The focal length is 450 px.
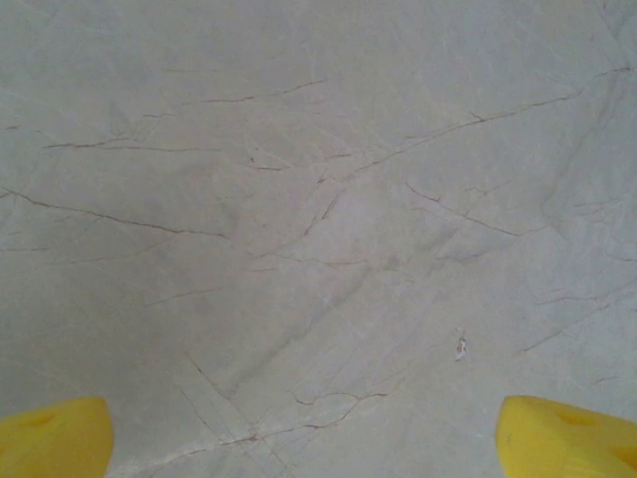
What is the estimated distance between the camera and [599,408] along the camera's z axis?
0.217 meters

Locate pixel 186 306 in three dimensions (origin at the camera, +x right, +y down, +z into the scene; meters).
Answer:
(-0.041, 0.021, 0.137)

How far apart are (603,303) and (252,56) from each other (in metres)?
0.194

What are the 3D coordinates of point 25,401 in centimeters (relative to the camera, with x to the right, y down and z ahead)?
(-8.1, 4.5, 11.9)

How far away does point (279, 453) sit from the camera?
15.0 cm

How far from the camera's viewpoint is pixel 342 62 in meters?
0.158

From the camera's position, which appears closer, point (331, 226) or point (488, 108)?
point (331, 226)

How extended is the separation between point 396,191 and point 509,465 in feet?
0.332

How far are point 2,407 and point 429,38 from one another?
0.608ft

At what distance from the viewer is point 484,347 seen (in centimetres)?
18.7

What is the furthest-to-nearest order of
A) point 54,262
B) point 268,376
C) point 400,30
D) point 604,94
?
1. point 604,94
2. point 400,30
3. point 268,376
4. point 54,262

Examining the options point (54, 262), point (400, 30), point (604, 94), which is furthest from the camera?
point (604, 94)

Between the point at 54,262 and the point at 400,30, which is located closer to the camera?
the point at 54,262

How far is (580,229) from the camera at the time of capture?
21.0 centimetres

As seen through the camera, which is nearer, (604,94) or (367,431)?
(367,431)

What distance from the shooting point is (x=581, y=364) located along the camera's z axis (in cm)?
21.1

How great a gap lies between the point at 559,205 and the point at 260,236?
139 mm

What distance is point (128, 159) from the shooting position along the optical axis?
0.130 m

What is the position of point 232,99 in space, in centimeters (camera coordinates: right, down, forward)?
(-2.7, -4.4, 14.3)

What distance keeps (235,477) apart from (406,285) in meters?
0.089

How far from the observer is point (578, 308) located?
210 mm

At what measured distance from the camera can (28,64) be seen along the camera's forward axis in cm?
11.9

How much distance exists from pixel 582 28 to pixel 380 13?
0.107m
